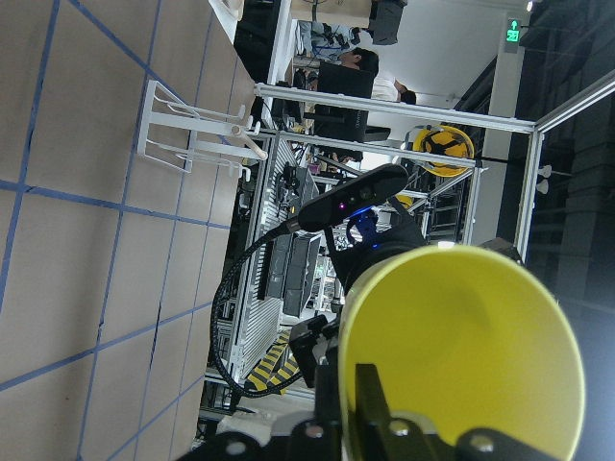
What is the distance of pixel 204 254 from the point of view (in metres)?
1.231

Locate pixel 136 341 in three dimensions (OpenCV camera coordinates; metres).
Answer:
(-0.347, 0.219, 0.892)

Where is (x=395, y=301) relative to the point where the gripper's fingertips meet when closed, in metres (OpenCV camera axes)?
(0.026, -0.026, 0.042)

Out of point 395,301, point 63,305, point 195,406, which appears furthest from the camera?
point 195,406

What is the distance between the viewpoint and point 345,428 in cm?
12.5

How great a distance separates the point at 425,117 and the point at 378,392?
1.435m

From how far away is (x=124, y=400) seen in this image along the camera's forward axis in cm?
88.1

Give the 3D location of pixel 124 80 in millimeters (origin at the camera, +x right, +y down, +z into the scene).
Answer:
(-287, -235, 688)

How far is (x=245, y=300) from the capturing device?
1976 mm

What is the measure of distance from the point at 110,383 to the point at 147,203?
0.338 meters

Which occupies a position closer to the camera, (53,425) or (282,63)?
(53,425)

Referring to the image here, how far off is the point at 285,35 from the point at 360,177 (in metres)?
2.157

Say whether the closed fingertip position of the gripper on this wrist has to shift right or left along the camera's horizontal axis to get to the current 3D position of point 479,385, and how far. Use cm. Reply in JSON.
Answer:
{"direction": "right", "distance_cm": 5.9}

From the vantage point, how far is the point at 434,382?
19.8 cm

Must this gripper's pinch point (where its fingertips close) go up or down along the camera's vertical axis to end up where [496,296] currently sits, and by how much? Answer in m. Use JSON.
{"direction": "up", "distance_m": 0.032}

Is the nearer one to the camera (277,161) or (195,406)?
(195,406)

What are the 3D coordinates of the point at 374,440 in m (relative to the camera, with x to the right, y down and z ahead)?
(0.017, 0.054, 0.116)

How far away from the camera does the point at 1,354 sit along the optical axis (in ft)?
1.724

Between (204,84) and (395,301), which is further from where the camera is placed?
(204,84)

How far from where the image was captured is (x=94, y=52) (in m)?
0.604

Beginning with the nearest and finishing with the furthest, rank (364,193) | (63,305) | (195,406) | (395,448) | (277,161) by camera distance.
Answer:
(395,448) → (364,193) → (63,305) → (195,406) → (277,161)

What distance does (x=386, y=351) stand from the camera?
0.206 metres

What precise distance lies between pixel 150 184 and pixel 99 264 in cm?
19.3

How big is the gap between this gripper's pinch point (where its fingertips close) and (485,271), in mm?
70

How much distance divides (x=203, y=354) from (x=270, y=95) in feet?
2.821

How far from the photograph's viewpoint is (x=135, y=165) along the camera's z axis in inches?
30.23

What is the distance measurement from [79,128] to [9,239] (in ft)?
0.583
